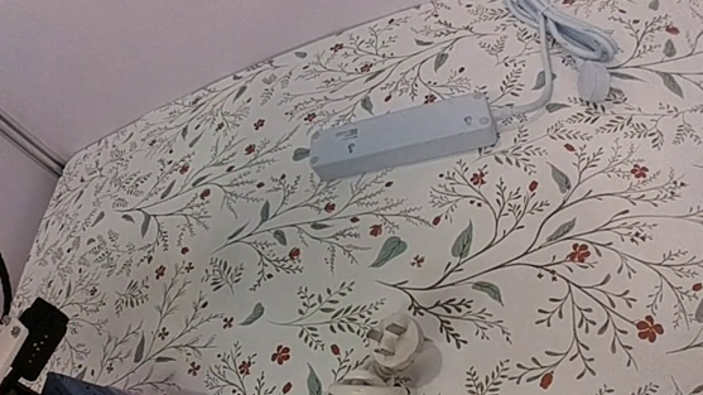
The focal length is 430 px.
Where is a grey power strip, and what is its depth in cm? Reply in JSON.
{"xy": [454, 125], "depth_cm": 33.8}
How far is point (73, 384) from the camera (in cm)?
28.6
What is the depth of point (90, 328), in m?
0.484
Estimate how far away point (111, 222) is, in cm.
57.8
